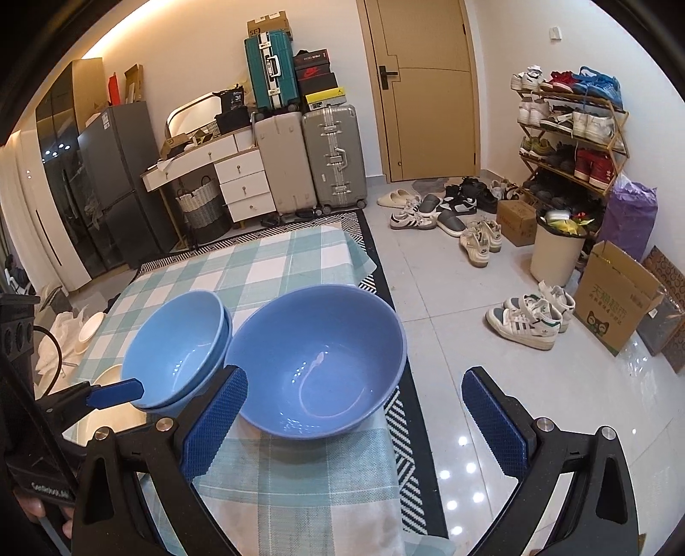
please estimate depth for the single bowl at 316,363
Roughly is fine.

About 34 cm

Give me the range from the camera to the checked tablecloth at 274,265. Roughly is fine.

About 59 cm

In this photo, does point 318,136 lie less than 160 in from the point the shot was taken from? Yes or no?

Yes

